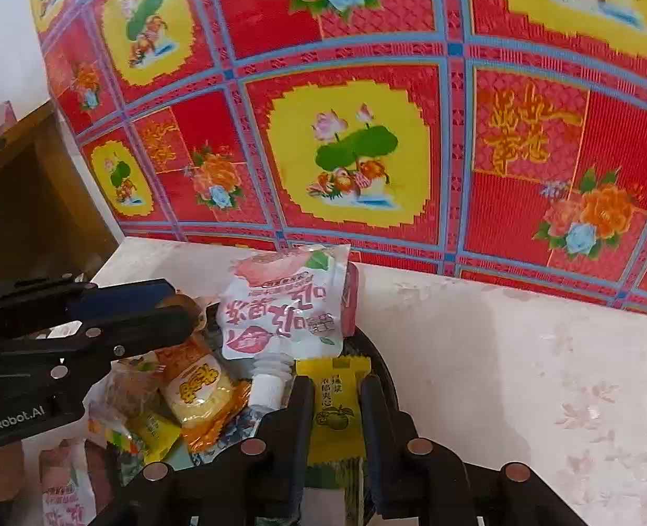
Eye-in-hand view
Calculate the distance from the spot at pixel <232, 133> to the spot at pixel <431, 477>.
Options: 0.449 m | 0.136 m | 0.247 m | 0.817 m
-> 0.247 m
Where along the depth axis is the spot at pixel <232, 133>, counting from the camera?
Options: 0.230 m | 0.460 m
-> 0.230 m
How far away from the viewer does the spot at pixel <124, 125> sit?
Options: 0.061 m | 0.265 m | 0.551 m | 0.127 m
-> 0.265 m
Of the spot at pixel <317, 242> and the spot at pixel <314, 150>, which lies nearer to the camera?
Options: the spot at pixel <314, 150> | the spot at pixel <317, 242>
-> the spot at pixel <314, 150>
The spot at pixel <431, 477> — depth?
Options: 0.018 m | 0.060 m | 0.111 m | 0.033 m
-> 0.060 m
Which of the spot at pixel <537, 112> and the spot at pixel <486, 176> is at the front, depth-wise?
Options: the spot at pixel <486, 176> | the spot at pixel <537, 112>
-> the spot at pixel <537, 112>
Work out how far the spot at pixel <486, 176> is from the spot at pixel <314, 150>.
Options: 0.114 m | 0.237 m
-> 0.114 m
